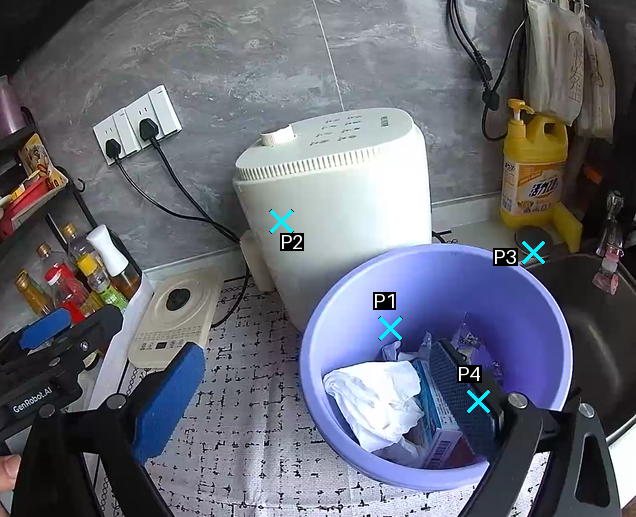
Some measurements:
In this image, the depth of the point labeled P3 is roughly 391 millimetres.
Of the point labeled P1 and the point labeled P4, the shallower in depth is the point labeled P4.
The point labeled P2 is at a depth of 260 millimetres.
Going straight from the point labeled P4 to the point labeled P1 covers 217 millimetres.
